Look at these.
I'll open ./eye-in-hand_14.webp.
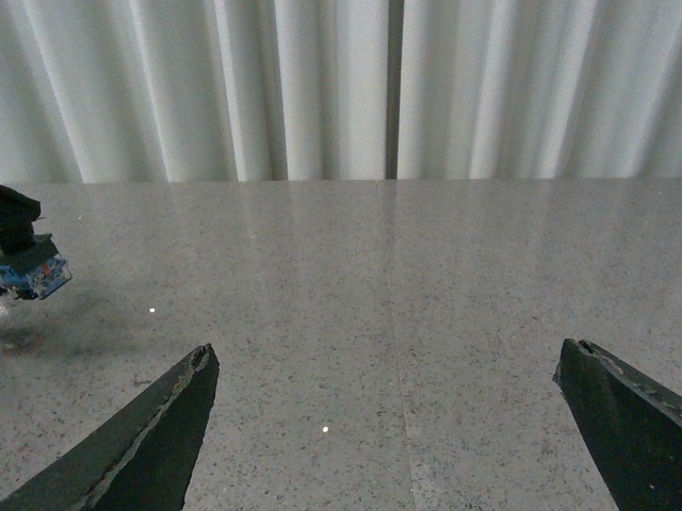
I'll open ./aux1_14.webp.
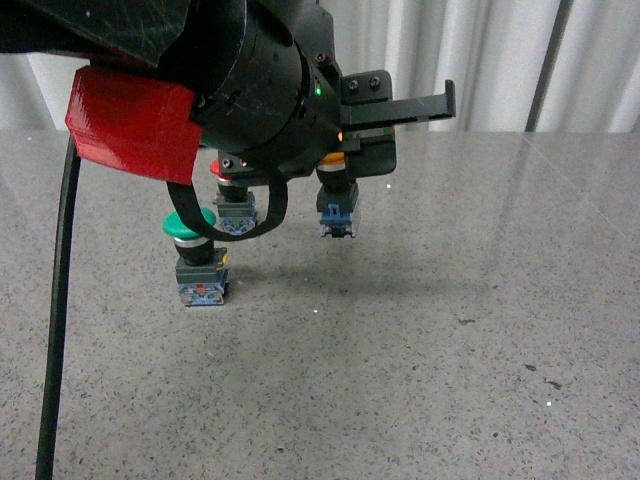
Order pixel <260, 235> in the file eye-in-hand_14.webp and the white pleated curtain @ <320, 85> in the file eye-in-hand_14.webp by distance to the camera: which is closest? pixel <260, 235> in the file eye-in-hand_14.webp
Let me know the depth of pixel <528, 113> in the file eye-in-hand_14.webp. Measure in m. 0.661 m
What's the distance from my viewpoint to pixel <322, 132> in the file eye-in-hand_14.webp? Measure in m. 0.686 m
